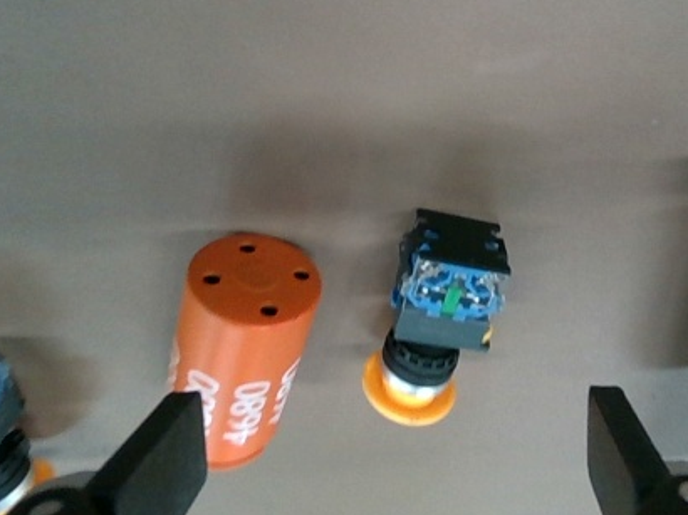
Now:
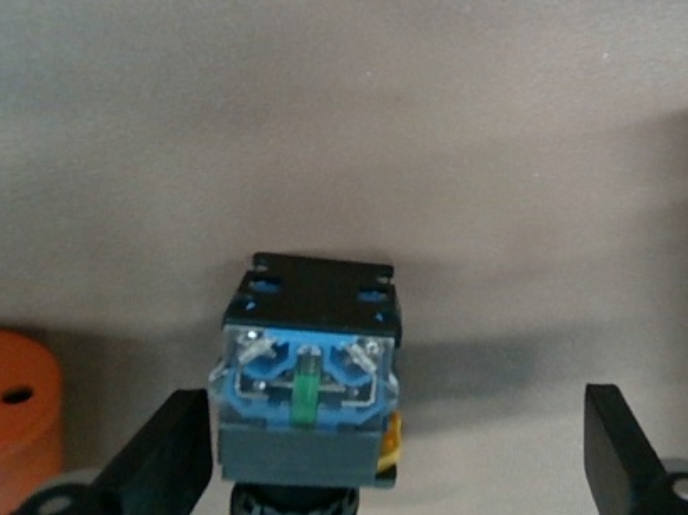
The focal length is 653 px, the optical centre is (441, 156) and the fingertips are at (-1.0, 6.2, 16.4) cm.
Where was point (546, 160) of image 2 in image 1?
[605, 175]
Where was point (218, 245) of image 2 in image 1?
[397, 202]
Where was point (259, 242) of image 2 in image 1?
[420, 202]
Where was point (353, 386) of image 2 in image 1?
[479, 297]
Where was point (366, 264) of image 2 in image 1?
[484, 222]
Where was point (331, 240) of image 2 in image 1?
[463, 205]
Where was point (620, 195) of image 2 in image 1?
[644, 199]
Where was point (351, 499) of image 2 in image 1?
[456, 354]
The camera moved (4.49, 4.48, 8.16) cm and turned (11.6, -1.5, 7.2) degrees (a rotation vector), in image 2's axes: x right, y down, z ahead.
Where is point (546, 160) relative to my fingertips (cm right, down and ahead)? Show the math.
Match in image 1: (605, 175)
Lens distortion: small
Without the rotation = (605, 175) rotated by (-11.6, 1.5, -7.2) degrees = (637, 287)
Disparity in y = 287 - 160 = 127 px
Pixels from centre = 287 - 156 = 131 px
Depth = (focal length * move down - pixels from centre * move ahead) / disparity = (653 * 4.48 - 131 * 8.16) / 127 = (2925.44 - 1068.96) / 127 = 1856.48 / 127 = 14.6 cm
Right of the camera = (x - centre x) * depth / focal length = (546 - 441) * 14.6 / 653 = 2.3 cm
Down from the camera = (y - centre y) * depth / focal length = (160 - 156) * 14.6 / 653 = 0.1 cm
From the fingertips = (right, down, depth) - fingertips = (2.3, 0.1, 14.6) - (-1.0, 6.2, 16.4) = (3.3, -6.1, -1.8) cm
Between the fingers? no
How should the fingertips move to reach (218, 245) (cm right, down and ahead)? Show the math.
Match in image 1: (397, 202)
Lens distortion: small
Without the rotation = (397, 202) rotated by (-11.6, 1.5, -7.2) degrees = (428, 343)
Disparity in x = 428 - 218 = 210 px
Pixels from centre = 428 - 441 = -13 px
Depth = (focal length * move right - pixels from centre * move ahead) / disparity = (653 * 4.49 - (-13) * 8.16) / 210 = (2931.97 - (-106.08)) / 210 = 3038.05 / 210 = 14.5 cm
Right of the camera = (x - centre x) * depth / focal length = (218 - 441) * 14.5 / 653 = -5.0 cm
Down from the camera = (y - centre y) * depth / focal length = (245 - 156) * 14.5 / 653 = 2.0 cm
From the fingertips = (right, down, depth) - fingertips = (-5.0, 2.0, 14.5) - (-1.0, 6.2, 16.4) = (-4.0, -4.2, -1.9) cm
Between the fingers? no
